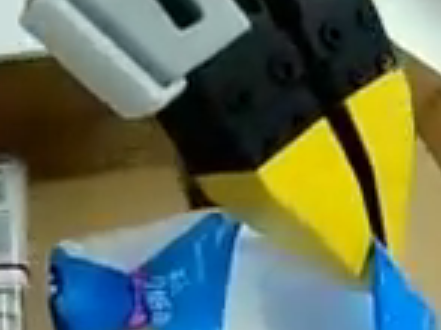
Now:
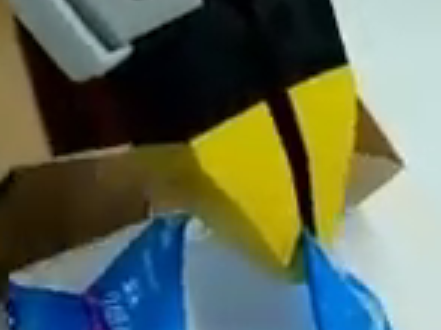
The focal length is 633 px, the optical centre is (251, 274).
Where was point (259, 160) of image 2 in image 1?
moved
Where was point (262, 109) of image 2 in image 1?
moved
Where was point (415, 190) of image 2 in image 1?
out of view
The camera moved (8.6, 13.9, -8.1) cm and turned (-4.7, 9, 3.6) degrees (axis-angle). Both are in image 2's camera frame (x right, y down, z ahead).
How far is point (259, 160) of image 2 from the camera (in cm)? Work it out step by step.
In image 1: it moved, so can't triangulate
Depth by eye ≈ 12.9 cm
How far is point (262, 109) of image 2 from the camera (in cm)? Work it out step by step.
In image 1: it moved, so can't triangulate
Depth by eye ≈ 12.6 cm
